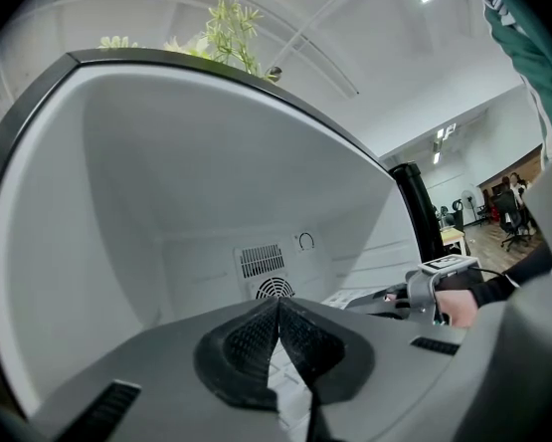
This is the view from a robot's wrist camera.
Which one is farther, camera-wise: the round vent at (x=273, y=289) or the surface at (x=285, y=115)? Reply in plain English.
The round vent at (x=273, y=289) is farther.
Which one is farther, camera-wise: the surface at (x=374, y=121) or the surface at (x=409, y=165)? Reply in plain English.
The surface at (x=374, y=121) is farther.
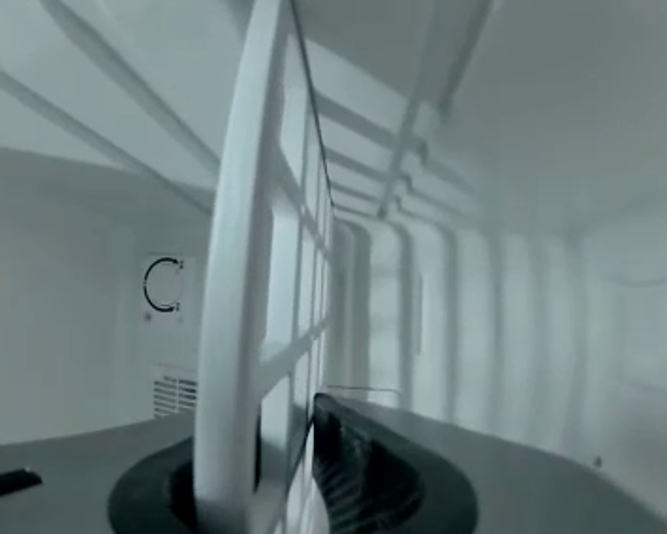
Which one is farther, camera-wise: the surface at (x=132, y=59) or the surface at (x=401, y=269)? Reply in plain English.
The surface at (x=401, y=269) is farther.
Which one is farther, camera-wise: the surface at (x=380, y=296) or the surface at (x=51, y=175)? Reply in plain English.
The surface at (x=380, y=296) is farther.
